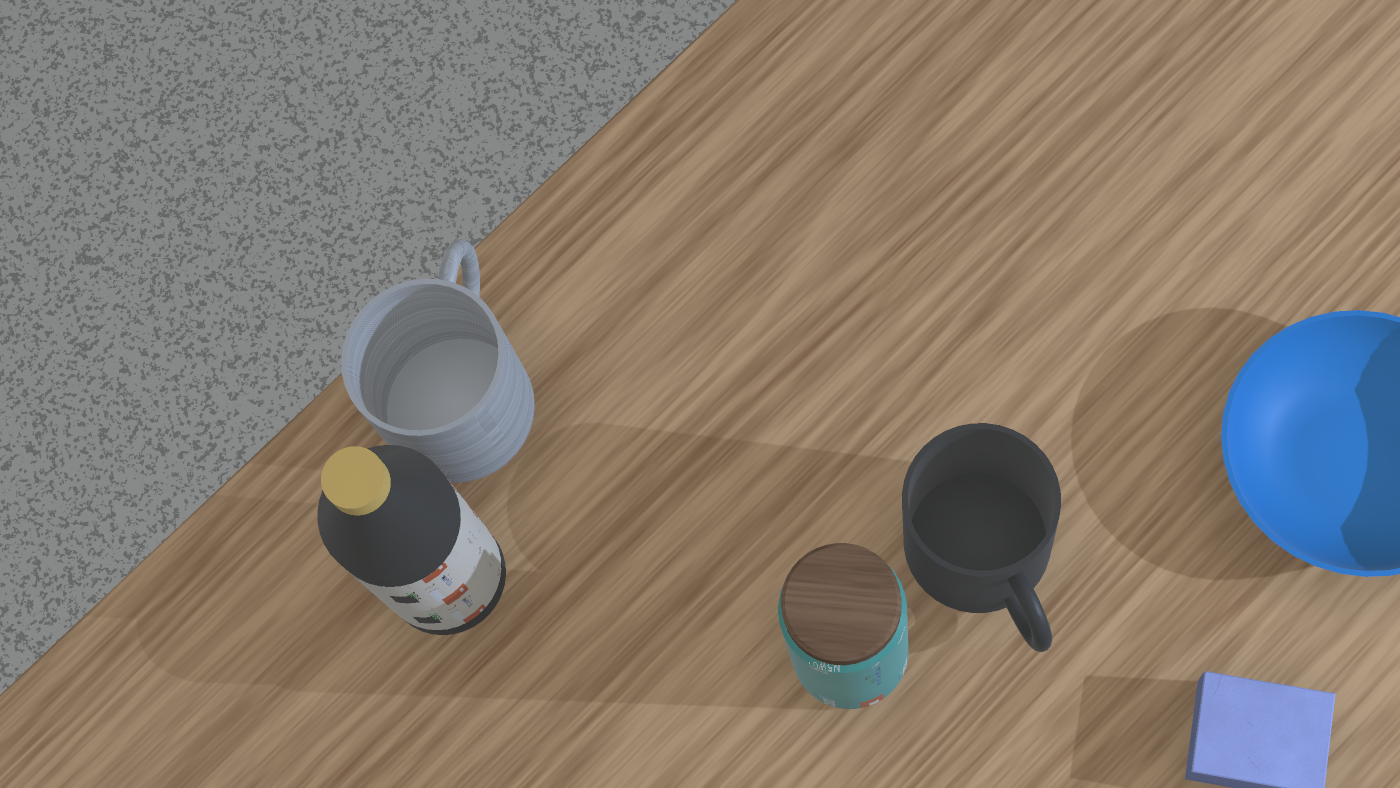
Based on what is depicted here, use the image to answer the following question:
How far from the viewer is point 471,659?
1.214 meters

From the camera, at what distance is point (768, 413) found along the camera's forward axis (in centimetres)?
123.9

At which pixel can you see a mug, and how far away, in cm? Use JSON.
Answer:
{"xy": [983, 523], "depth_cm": 120.4}

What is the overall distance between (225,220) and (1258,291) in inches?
44.87

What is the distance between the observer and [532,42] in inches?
82.75

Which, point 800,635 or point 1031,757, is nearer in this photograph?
point 800,635

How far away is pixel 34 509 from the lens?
2.012 metres

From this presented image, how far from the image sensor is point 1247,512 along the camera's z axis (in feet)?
3.793

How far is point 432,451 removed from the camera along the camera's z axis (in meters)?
1.182

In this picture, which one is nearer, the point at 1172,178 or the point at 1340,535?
the point at 1340,535

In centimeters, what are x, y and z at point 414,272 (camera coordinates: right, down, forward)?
(-26.3, -11.2, 204.4)

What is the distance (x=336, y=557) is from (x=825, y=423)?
29.7 cm

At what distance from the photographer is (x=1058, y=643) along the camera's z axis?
1185 millimetres

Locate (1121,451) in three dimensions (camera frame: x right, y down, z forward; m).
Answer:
(0.231, 0.031, 1.213)

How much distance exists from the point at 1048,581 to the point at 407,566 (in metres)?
0.351

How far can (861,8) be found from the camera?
130.6 cm

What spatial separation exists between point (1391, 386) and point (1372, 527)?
0.259 feet

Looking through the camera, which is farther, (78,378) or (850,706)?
(78,378)

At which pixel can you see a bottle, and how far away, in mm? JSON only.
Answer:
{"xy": [410, 538], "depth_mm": 1067}
